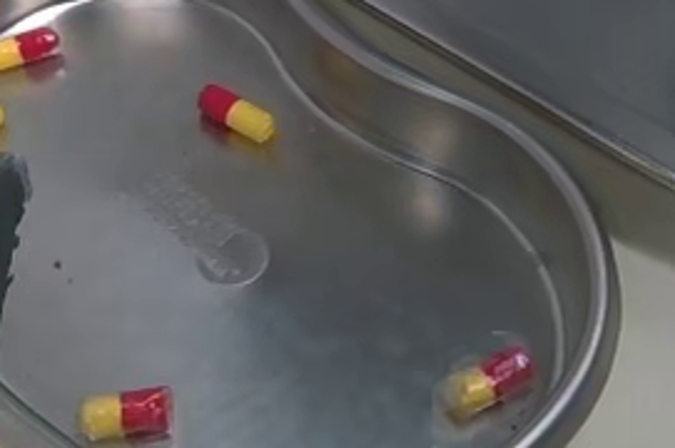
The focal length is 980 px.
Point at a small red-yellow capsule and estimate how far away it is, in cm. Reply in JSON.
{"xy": [225, 108], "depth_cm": 23.2}
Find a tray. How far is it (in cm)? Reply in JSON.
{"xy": [302, 282], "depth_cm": 20.4}
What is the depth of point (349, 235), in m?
0.21
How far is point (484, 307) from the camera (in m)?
0.19
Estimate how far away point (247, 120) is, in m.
0.23
